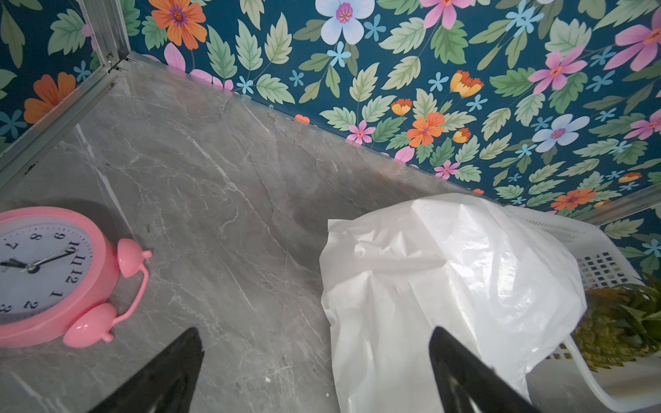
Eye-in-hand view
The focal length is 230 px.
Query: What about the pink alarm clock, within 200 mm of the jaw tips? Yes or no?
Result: No
